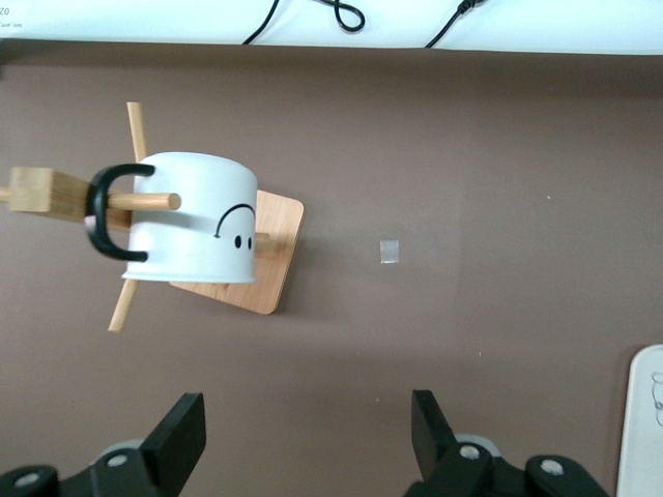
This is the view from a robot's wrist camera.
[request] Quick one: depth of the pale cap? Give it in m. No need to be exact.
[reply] This image doesn't seem to have a pale cap in it.
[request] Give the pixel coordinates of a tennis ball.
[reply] The camera can't see the tennis ball from here.
